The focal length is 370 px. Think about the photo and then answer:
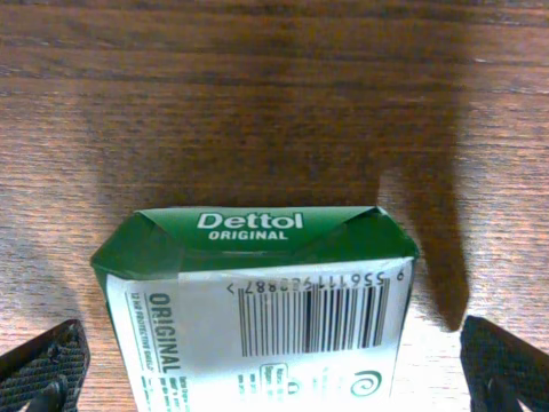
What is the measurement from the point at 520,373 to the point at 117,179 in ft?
0.30

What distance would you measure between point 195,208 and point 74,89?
0.03m

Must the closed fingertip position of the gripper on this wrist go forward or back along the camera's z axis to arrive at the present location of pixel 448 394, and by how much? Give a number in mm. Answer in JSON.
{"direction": "forward", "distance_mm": 19}

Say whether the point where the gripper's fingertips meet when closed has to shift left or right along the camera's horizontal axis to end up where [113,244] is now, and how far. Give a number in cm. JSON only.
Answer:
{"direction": "left", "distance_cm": 2.7}

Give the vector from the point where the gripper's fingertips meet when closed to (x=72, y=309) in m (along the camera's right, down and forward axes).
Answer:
(-0.050, -0.007, 0.001)

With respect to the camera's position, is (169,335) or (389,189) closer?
(169,335)

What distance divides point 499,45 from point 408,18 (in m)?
0.02

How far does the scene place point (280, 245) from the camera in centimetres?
6.6

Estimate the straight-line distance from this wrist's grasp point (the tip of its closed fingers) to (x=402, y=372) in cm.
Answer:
4.5

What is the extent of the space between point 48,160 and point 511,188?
0.10m

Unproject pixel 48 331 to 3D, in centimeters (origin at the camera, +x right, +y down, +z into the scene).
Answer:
(-5.1, 2.8, 8.2)

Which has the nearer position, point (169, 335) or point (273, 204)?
point (169, 335)

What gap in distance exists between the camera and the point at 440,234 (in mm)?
89

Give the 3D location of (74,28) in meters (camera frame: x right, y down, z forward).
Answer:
(-0.037, -0.033, 0.067)

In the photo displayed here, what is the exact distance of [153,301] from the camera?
0.196 feet

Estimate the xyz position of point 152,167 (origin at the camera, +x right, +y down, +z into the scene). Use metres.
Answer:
(-0.026, -0.008, 0.080)

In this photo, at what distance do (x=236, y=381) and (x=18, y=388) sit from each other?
0.139 ft

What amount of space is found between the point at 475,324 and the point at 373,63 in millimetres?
65

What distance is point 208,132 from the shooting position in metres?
0.08

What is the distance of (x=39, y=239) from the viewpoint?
0.09 m

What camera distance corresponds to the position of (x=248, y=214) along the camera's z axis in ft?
0.25

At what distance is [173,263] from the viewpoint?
0.200 feet

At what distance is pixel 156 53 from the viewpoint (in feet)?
0.23

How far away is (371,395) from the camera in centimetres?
7.3
